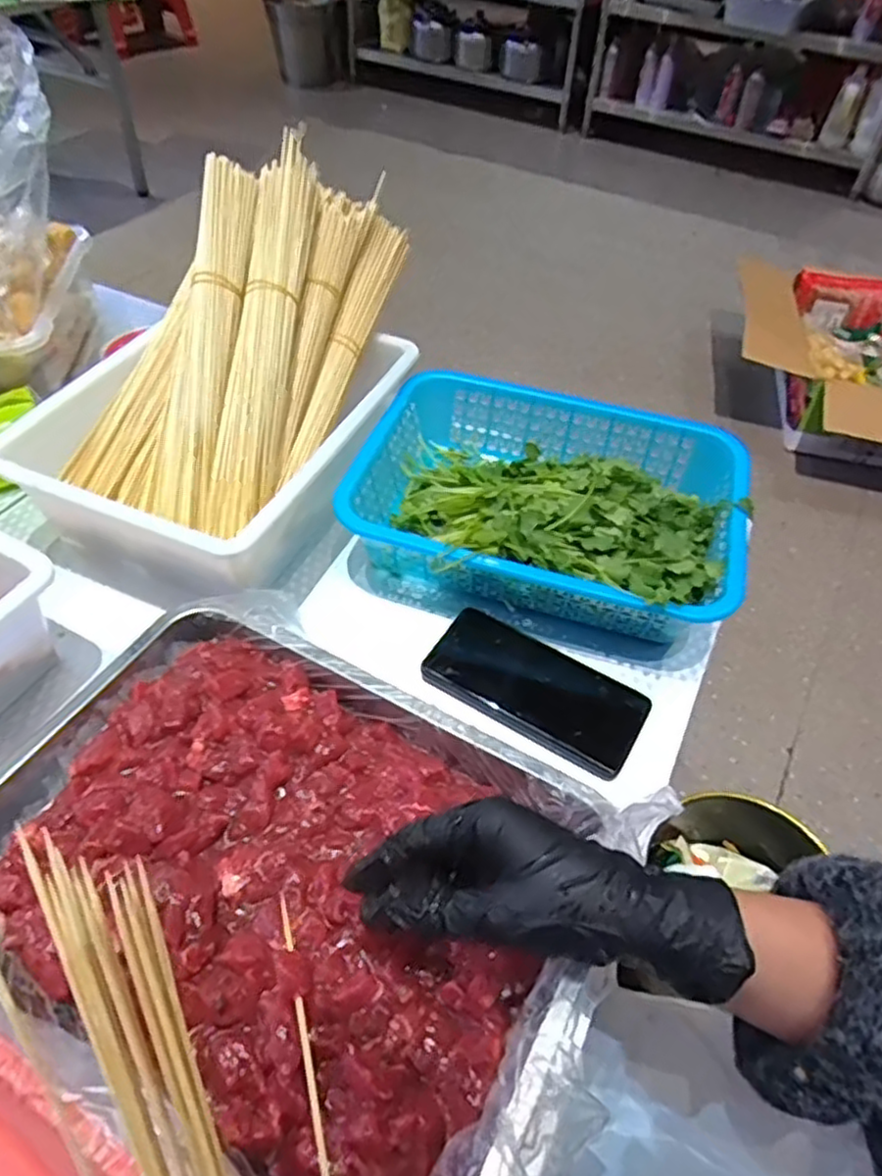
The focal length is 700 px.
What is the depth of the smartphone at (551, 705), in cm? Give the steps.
Edges: (439, 638), (634, 745)
Real span across the line of sight ~ 16.5 cm
Span in the image = sqrt((634 - 439)**2 + (745 - 638)**2) = 222 px
Distance from the camera = focal length * real span / span in the image = 700 * 16.5 / 222 = 52.0 cm
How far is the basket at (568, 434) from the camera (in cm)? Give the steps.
Edges: (335, 491), (748, 582)
Real span across the line of sight ~ 36.2 cm
Span in the image = sqrt((748 - 335)**2 + (582 - 491)**2) = 423 px
Distance from the camera = focal length * real span / span in the image = 700 * 36.2 / 423 = 59.9 cm
